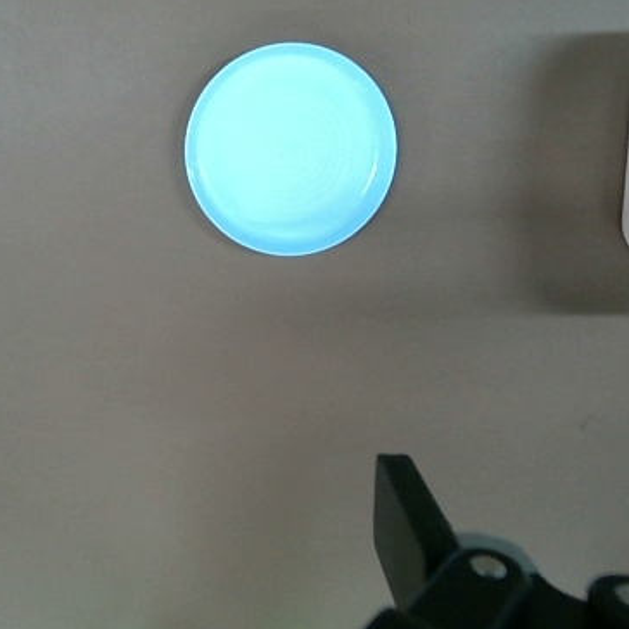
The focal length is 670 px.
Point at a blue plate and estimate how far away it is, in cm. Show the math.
Pixel: (292, 140)
Edges: (185, 149), (396, 149)
Apparent size = 396 - 185 = 211 px
Physical size ≈ 18.6 cm
Distance = focal length × physical size / apparent size = 670 × 18.6 / 211 = 59.1 cm
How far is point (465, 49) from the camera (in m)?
0.591
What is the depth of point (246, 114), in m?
0.594
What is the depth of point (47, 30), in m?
0.587
